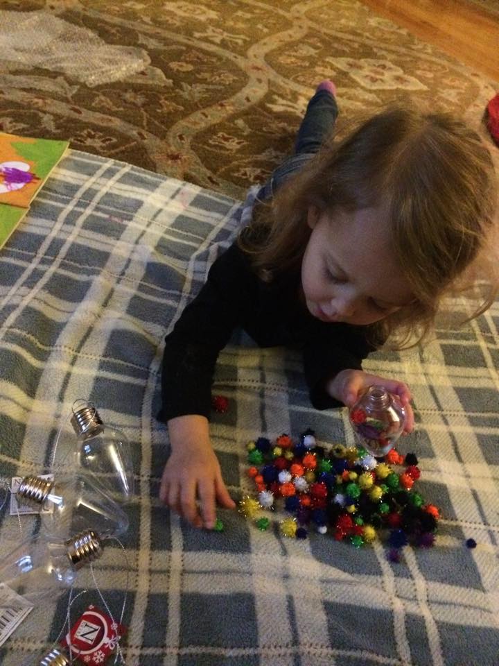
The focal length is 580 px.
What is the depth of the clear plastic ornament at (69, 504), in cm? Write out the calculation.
Edge pixels: (17, 499), (121, 507)
Physical span ≈ 11.2 cm
Apparent span = √((121 − 17)² + (507 − 499)²) = 104 px
Distance = focal length × physical span ÷ apparent span = 580 × 11.2 ÷ 104 = 62.5 cm
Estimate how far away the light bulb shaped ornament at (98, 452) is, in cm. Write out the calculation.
Edge pixels: (94, 406), (111, 498)
Physical span ≈ 10.7 cm
Apparent span = √((111 − 94)² + (498 − 406)²) = 94 px
Distance = focal length × physical span ÷ apparent span = 580 × 10.7 ÷ 94 = 66.0 cm
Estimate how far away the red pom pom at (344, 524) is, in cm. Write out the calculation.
Edge pixels: (344, 513), (344, 533)
Physical span ≈ 2.3 cm
Apparent span = 533 − 513 = 20 px
Distance = focal length × physical span ÷ apparent span = 580 × 2.3 ÷ 20 = 66.7 cm
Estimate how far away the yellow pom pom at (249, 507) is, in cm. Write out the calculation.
Edge pixels: (249, 496), (249, 520)
Physical span ≈ 2.8 cm
Apparent span = 520 − 496 = 24 px
Distance = focal length × physical span ÷ apparent span = 580 × 2.8 ÷ 24 = 67.7 cm
